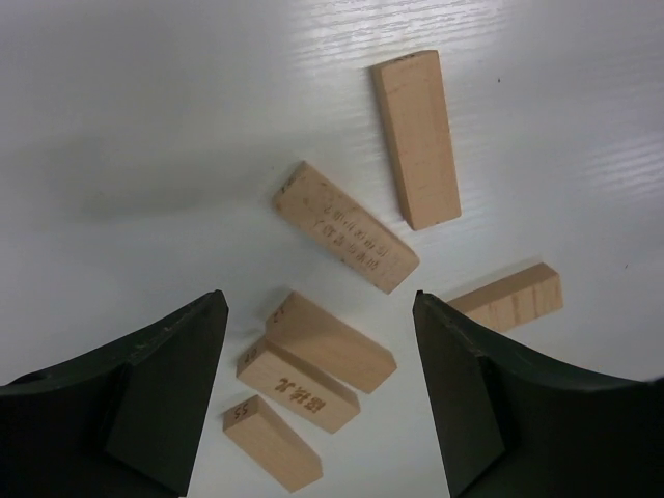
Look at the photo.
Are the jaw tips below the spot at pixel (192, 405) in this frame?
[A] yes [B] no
[B]
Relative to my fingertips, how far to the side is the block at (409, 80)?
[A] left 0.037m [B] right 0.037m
[B]
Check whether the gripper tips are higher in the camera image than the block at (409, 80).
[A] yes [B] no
[B]
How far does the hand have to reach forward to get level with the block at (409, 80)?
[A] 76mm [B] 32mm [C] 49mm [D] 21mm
[A]
